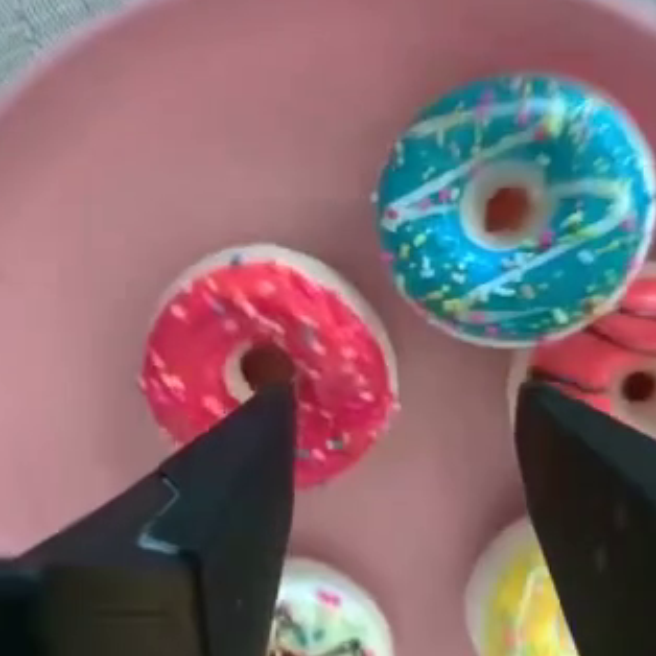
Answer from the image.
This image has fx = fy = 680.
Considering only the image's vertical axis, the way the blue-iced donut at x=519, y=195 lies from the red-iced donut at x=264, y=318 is up.
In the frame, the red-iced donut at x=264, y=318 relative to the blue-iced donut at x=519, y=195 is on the left.
